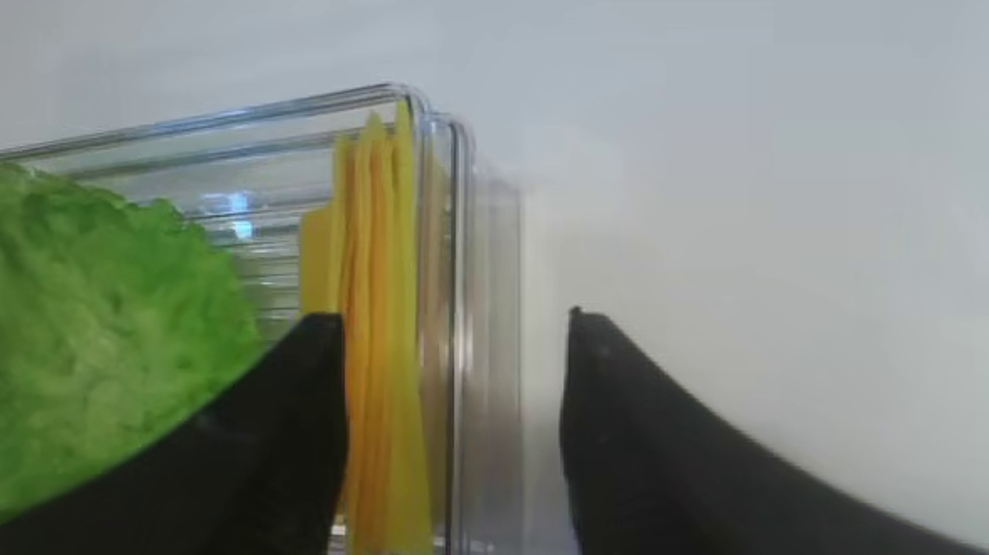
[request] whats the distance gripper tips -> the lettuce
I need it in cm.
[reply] around 20.5 cm
